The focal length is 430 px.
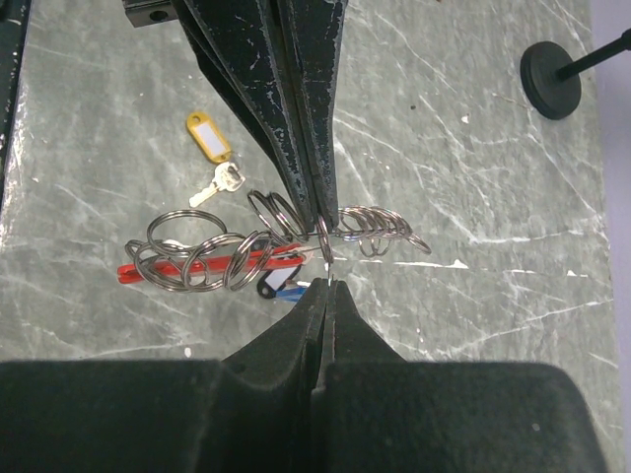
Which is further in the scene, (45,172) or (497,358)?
(497,358)

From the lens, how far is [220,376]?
3.6cm

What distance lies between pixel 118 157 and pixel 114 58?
0.272ft

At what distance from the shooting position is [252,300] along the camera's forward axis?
37.7 centimetres

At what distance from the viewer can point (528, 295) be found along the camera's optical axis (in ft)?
1.678

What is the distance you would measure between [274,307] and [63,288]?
161 millimetres

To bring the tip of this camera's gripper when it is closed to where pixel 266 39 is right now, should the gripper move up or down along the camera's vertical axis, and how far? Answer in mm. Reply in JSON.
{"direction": "up", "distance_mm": 68}

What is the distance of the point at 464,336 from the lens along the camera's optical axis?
464mm

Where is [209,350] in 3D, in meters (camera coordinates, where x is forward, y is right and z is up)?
(0.357, -0.086, -0.093)

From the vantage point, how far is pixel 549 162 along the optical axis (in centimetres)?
55.9

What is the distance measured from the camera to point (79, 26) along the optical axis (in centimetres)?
35.1

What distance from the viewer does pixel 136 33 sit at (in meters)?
0.367

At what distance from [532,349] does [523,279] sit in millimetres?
86

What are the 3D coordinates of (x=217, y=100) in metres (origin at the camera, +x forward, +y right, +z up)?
(0.387, -0.087, 0.122)

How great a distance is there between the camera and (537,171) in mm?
547

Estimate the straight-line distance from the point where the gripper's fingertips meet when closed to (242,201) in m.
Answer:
0.250

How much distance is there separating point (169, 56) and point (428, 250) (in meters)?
0.299

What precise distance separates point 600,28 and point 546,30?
0.411ft

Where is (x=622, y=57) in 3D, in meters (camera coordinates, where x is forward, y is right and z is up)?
(0.603, 0.460, 0.268)

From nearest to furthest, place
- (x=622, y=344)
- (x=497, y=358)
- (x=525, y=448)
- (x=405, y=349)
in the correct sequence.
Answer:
(x=525, y=448) < (x=405, y=349) < (x=497, y=358) < (x=622, y=344)

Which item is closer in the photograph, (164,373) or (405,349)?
(164,373)

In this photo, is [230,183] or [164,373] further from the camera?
[230,183]

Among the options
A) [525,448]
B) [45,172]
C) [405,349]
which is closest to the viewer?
[525,448]

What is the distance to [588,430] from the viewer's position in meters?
0.030

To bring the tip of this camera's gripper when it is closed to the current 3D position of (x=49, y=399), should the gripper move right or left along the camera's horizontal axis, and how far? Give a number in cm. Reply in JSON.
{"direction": "left", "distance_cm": 2.4}

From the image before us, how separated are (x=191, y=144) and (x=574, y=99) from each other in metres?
0.525

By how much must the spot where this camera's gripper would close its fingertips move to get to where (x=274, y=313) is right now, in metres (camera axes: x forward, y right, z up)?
(0.234, -0.040, -0.050)
